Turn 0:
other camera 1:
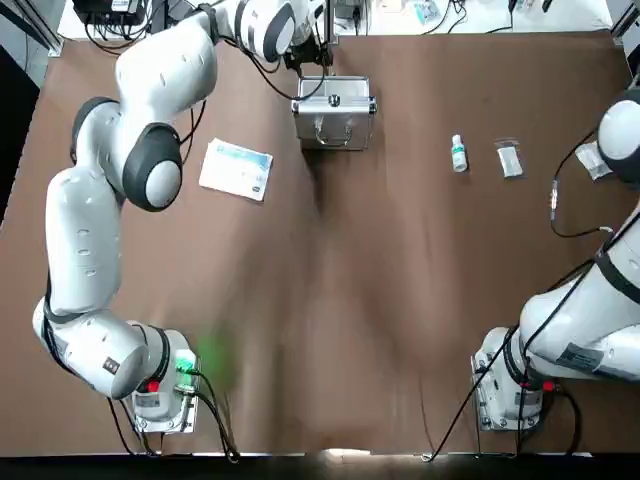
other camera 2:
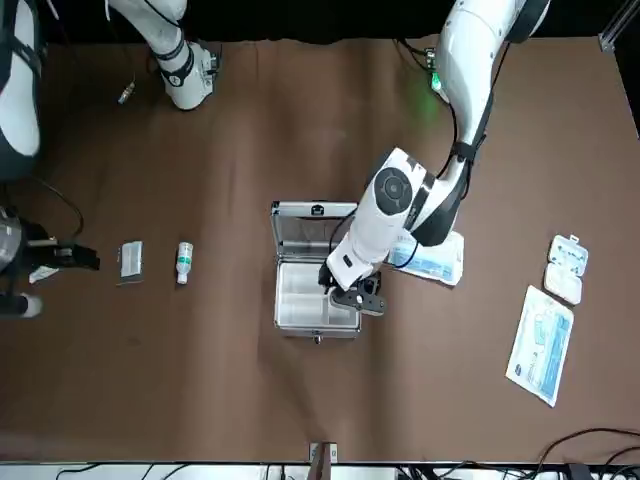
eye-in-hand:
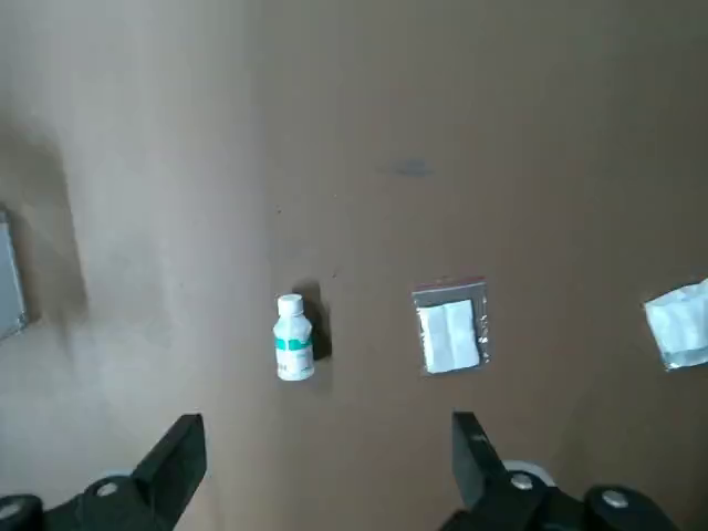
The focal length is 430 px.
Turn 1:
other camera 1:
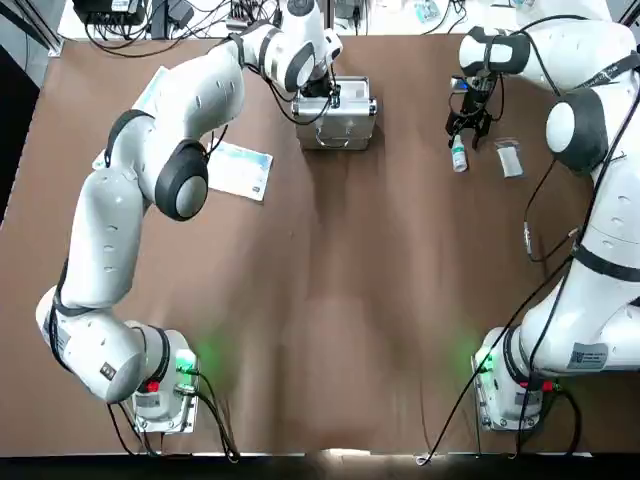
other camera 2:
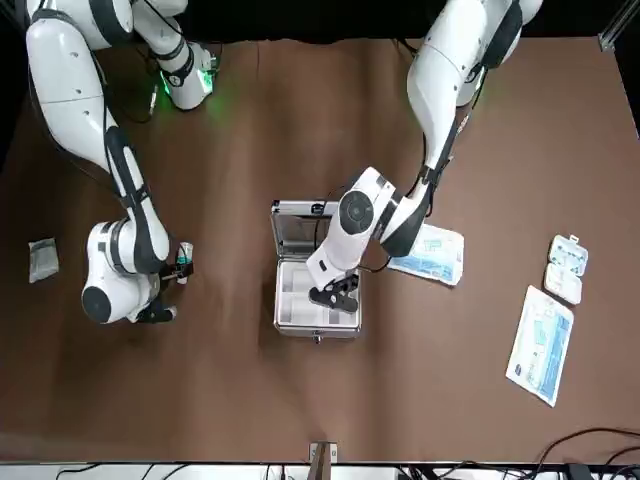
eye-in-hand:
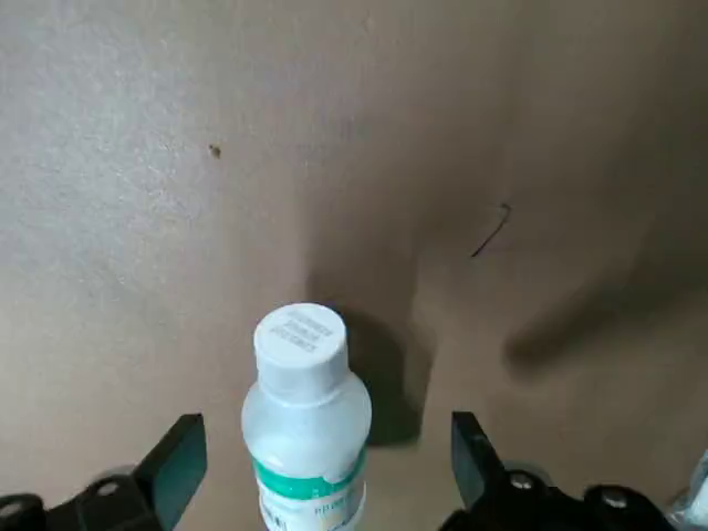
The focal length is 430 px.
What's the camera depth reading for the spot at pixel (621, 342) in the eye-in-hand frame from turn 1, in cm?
14.8 centimeters

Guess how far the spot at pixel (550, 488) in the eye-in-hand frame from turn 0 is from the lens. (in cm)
9.5 centimeters

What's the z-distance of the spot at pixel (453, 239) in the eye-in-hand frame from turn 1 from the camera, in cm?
13.1 centimeters

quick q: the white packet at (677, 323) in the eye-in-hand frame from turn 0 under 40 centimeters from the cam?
nope

